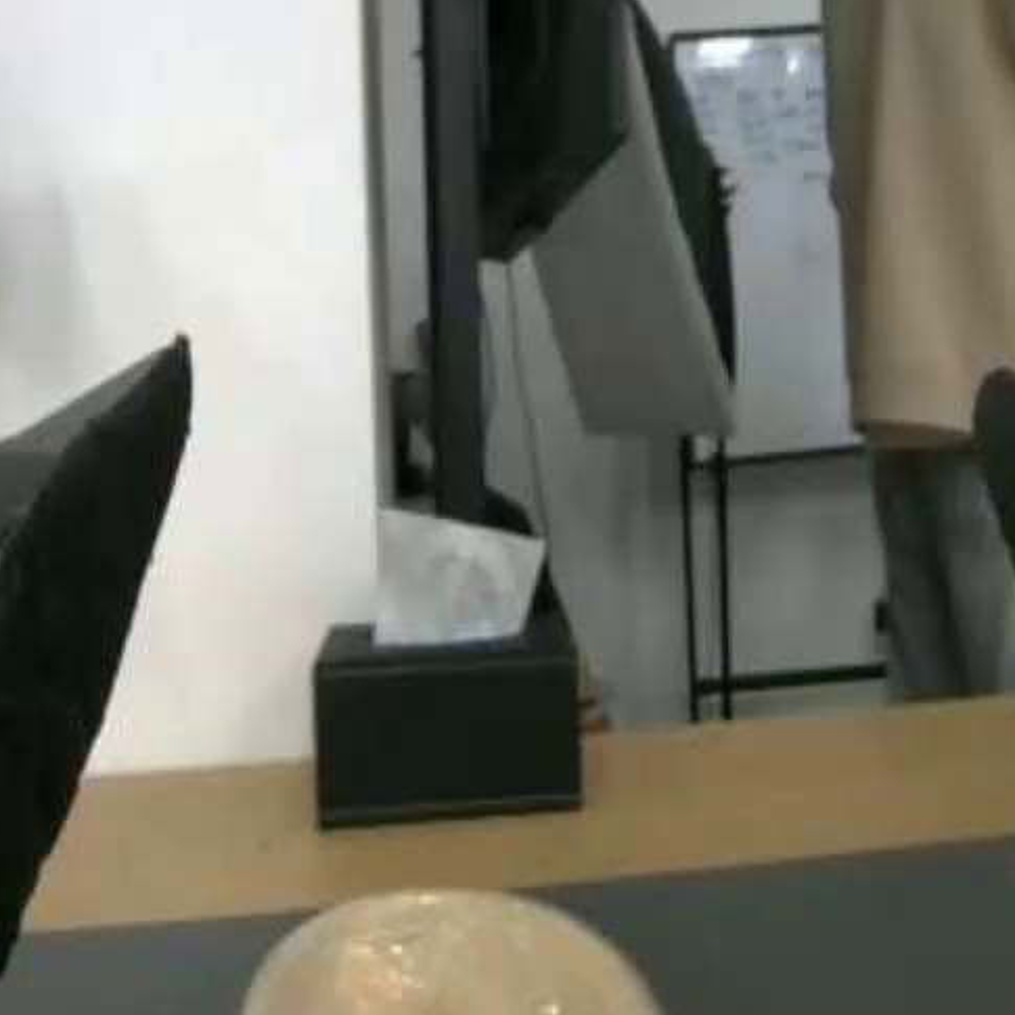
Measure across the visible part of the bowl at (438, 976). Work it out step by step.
True span ≈ 15.4 cm
Opposite edges: (254, 975), (646, 979)
Span in the image = sqrt((646 - 254)^2 + (979 - 975)^2) = 392 px
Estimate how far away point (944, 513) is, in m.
1.396
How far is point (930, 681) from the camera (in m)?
1.474
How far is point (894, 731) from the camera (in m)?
0.865
